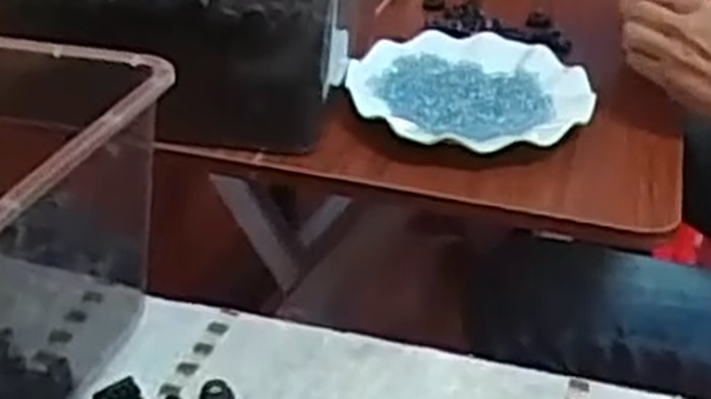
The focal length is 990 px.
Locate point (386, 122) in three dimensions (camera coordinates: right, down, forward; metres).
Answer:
(0.022, -0.054, 0.692)

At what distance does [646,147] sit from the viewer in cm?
72.3

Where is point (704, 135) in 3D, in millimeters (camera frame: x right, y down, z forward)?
(298, -53, 819)

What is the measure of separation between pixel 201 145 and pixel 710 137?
1.397ft

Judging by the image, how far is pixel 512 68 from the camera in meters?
0.779

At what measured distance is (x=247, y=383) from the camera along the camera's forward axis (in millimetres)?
536

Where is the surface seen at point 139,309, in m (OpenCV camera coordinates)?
(-0.114, 0.057, 0.559)

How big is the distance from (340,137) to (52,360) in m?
0.249

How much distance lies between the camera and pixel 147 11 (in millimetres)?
640

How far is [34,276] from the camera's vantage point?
550mm

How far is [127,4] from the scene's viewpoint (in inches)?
25.23

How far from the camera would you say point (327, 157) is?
2.238 feet

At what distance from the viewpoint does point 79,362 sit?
1.763 feet

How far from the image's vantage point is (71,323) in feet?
1.786
